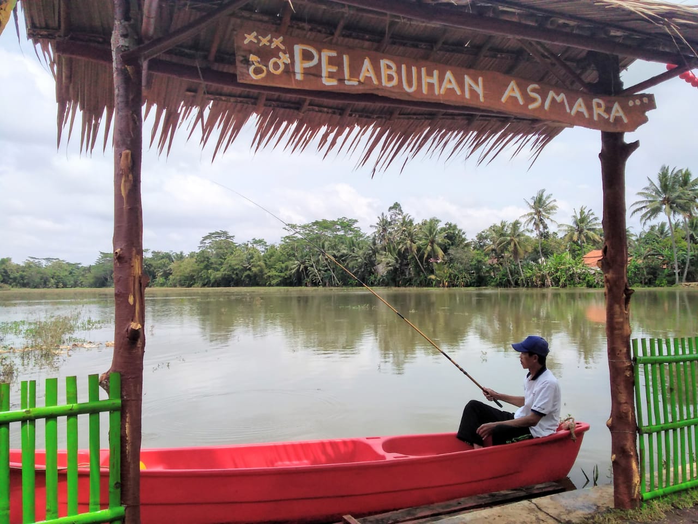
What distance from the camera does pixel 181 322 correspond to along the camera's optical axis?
1698 cm

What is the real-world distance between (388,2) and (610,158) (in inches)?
71.7

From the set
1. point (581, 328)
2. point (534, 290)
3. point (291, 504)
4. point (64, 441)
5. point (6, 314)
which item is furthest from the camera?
point (534, 290)

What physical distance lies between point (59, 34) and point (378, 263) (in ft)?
147

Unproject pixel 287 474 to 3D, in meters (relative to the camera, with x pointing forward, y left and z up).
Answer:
(3.10, 0.40, -1.37)

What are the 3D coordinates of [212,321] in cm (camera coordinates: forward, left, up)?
(1753, 496, -216)

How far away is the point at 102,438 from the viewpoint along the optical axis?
5.72 meters

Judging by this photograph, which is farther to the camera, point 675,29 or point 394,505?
point 394,505

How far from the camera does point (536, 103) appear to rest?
9.40ft

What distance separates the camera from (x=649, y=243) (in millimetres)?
38188

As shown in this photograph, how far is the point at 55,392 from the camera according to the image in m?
1.79

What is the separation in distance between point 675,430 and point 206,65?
11.8ft

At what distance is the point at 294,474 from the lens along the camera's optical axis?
3.12m

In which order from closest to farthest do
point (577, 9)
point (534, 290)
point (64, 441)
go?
point (577, 9)
point (64, 441)
point (534, 290)

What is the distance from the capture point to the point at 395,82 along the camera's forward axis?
8.49 feet

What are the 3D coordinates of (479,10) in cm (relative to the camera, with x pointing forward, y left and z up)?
(250, -68, 130)

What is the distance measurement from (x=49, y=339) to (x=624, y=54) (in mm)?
13437

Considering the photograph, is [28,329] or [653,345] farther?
[28,329]

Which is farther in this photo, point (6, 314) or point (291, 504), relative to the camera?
point (6, 314)

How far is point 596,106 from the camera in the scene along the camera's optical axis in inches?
118

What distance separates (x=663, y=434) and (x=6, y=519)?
346 centimetres

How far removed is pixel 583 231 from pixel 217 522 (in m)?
45.2

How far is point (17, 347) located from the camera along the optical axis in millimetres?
11430
